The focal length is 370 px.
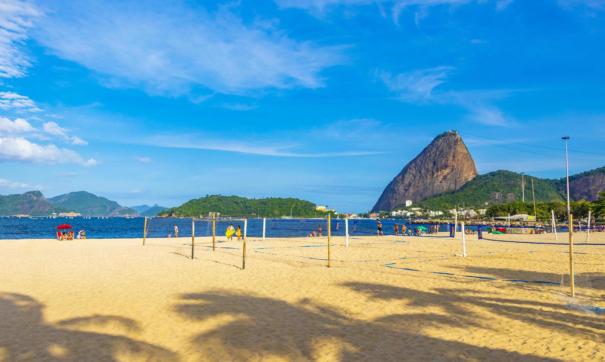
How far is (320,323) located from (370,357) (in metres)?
1.61

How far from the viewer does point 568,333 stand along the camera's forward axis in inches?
223

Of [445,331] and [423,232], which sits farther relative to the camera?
[423,232]

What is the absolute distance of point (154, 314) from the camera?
6.86 metres

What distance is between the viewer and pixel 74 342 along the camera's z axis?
543 centimetres

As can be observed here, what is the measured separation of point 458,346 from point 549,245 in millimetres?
21109

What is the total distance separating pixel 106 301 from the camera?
7.79 meters

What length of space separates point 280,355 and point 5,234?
5139 cm

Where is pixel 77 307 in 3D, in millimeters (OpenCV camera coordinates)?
(-4438, 2494, 7293)

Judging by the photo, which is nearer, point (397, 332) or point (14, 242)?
point (397, 332)

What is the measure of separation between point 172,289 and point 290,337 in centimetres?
454

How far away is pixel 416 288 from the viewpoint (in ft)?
29.7

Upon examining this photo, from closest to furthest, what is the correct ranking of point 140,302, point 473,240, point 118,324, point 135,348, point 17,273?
point 135,348 < point 118,324 < point 140,302 < point 17,273 < point 473,240

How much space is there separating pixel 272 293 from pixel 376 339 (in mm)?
3561

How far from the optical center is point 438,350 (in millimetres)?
5031

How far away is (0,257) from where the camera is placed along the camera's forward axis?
15.4 meters

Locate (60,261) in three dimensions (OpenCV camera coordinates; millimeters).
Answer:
(-9322, 3098, 14266)

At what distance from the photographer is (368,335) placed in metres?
5.71

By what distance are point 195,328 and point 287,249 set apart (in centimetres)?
1338

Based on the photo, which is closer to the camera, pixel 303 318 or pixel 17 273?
pixel 303 318

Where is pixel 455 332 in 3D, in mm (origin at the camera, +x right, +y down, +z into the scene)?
(2389, 2372, 5801)

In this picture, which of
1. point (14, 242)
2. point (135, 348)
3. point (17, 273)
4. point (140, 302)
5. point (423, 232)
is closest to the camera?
point (135, 348)

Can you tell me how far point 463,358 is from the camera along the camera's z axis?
4742mm
